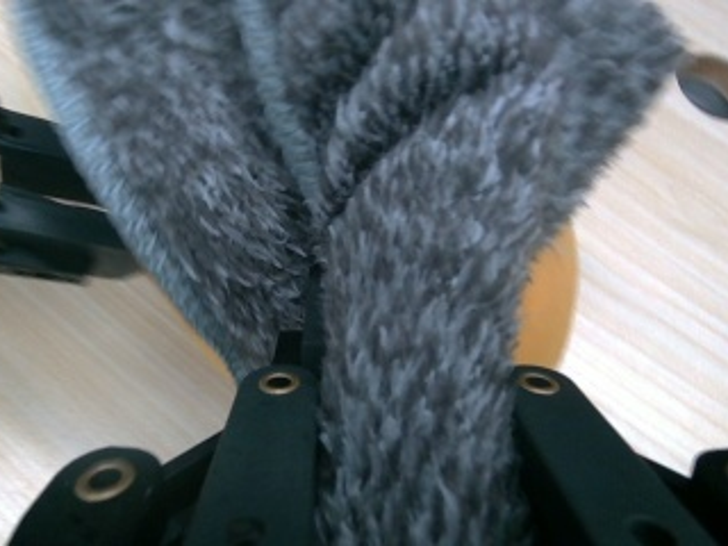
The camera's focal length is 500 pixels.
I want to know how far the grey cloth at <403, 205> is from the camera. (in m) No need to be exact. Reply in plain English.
In this image, the depth of the grey cloth at <403, 205> is roughly 0.08 meters.
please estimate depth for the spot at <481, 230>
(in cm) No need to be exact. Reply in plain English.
Measured from the camera, the spot at <481, 230> is 7 centimeters away.
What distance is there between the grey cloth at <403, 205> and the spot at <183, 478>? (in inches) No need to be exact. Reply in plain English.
The real-world distance between the grey cloth at <403, 205> and the spot at <183, 478> is approximately 2 inches.
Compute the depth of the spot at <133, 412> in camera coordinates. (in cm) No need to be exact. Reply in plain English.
The depth of the spot at <133, 412> is 18 centimeters.
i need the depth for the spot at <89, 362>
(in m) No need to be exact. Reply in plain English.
Measured from the camera, the spot at <89, 362> is 0.19 meters away.
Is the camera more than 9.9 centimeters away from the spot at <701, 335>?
yes
